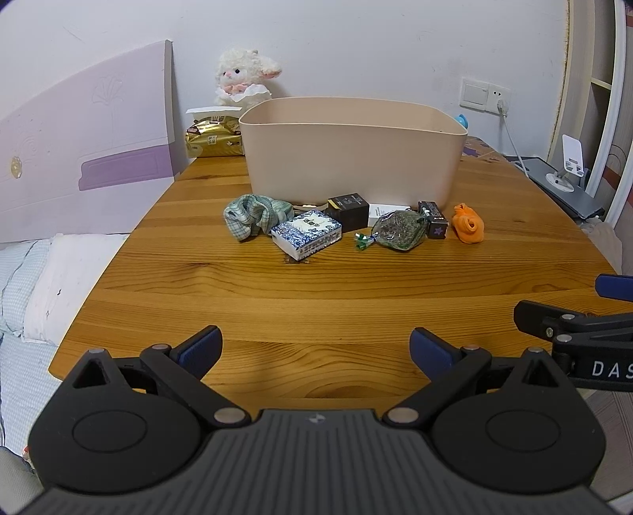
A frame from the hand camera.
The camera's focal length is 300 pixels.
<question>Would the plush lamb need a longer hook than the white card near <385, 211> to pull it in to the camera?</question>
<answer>yes</answer>
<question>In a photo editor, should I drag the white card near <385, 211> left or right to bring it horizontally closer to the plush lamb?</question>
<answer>left</answer>
